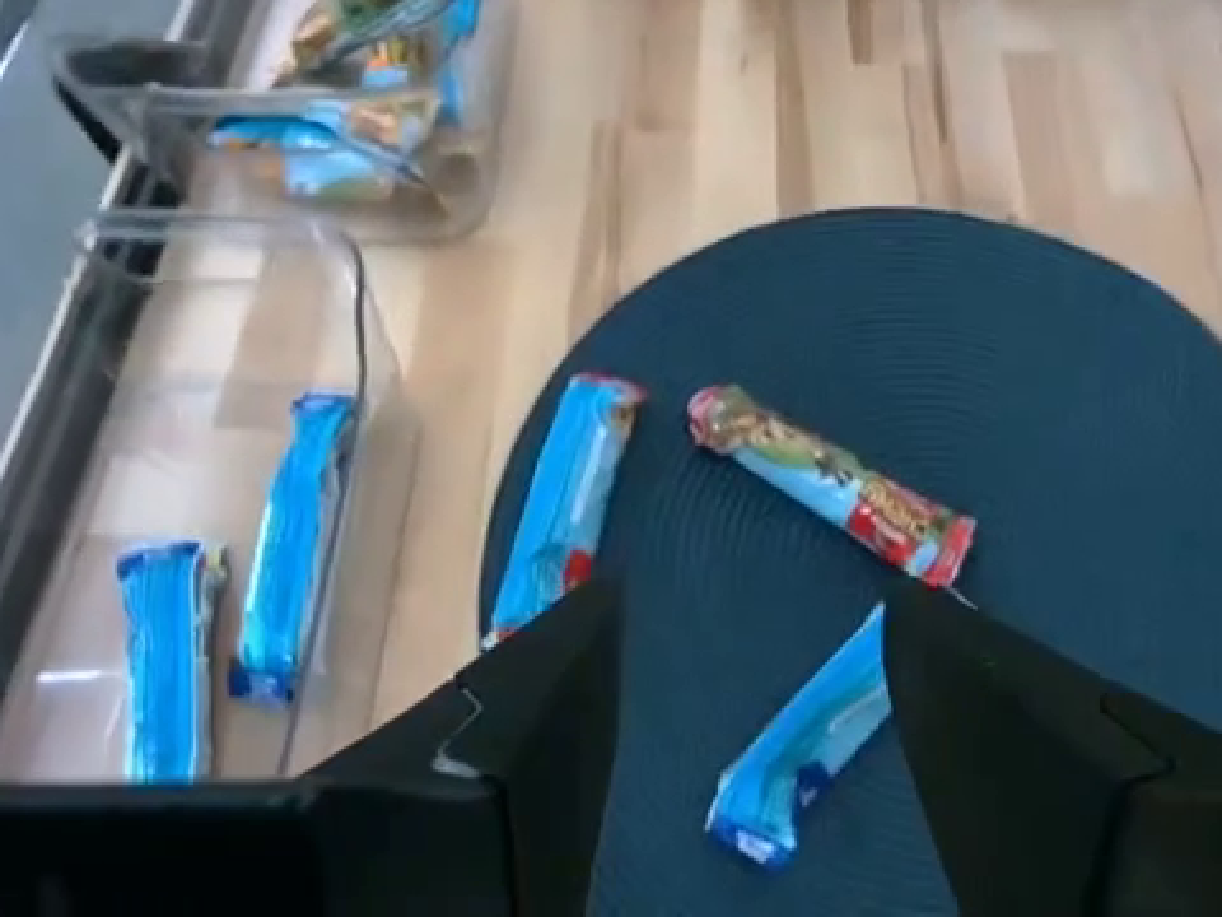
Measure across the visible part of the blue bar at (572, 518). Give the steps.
Actual size ~ 3.2 cm
Edges: (525, 505), (601, 527)
Size in pixels = sqrt((601 - 525)**2 + (527 - 505)**2) = 79 px
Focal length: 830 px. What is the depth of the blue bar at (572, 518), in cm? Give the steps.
Distance = focal length * actual size / size in pixels = 830 * 3.2 / 79 = 33.6 cm
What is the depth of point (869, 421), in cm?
37.5
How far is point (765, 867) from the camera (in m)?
0.295
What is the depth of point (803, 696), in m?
0.312
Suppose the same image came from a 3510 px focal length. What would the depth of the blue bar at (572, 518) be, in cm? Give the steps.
Distance = focal length * actual size / size in pixels = 3510 * 3.2 / 79 = 142.2 cm
